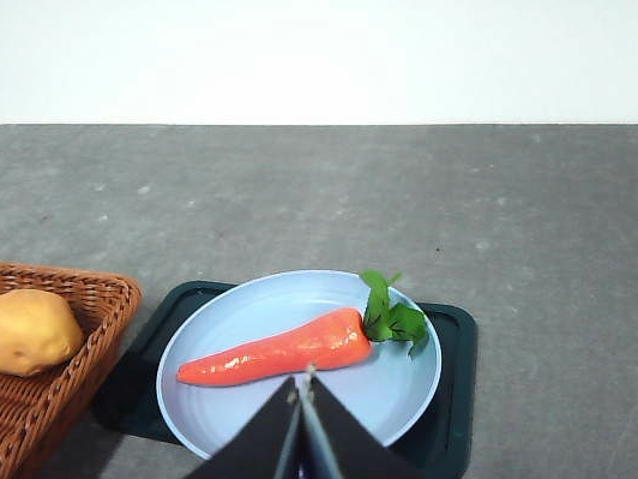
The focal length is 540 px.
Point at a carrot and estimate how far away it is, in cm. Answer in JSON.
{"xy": [332, 341], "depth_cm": 37.5}
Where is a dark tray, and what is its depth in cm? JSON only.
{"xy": [437, 444], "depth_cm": 34.0}
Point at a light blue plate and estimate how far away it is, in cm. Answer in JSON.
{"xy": [389, 389], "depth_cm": 37.4}
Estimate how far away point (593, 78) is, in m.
0.635
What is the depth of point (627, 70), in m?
0.618
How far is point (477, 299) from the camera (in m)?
0.446
